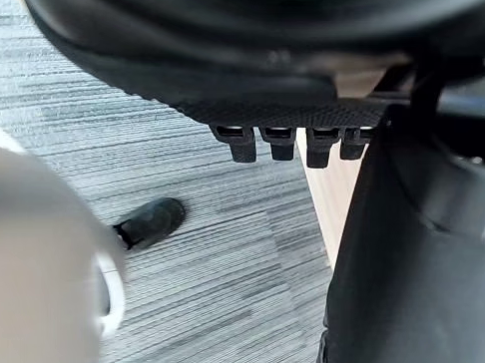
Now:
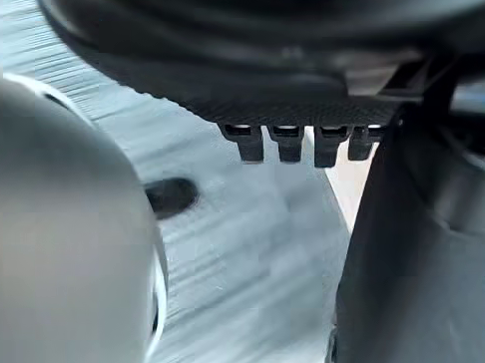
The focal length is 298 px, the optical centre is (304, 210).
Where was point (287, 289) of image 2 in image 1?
[267, 334]
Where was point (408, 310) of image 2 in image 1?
on the gripper
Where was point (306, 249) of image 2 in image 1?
[292, 295]
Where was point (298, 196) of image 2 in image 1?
[292, 241]
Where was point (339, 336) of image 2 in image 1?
on the gripper
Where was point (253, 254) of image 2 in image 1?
[239, 294]
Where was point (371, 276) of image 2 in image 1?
on the gripper
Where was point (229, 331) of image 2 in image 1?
out of view
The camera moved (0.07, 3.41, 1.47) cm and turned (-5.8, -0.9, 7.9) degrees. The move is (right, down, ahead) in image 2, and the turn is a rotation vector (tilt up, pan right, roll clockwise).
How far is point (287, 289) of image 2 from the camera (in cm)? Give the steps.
In image 1: (267, 334)
Lens distortion: small
With the camera's turn undone = (267, 334) rotated by (5.8, 0.9, -7.9) degrees = (288, 303)
Shift in y = 303 - 289 = 14 px
Pixels from centre = 303 - 210 = 93 px
Depth = (focal length * move down - pixels from centre * move ahead) / shift = (298 * 3.41 - 93 * 1.47) / 14 = (1016.18 - 136.71) / 14 = 879.47 / 14 = 62.8 cm
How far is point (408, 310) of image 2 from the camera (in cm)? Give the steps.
In image 1: it moves with the camera, so can't triangulate
Depth by eye ~ 5.4 cm
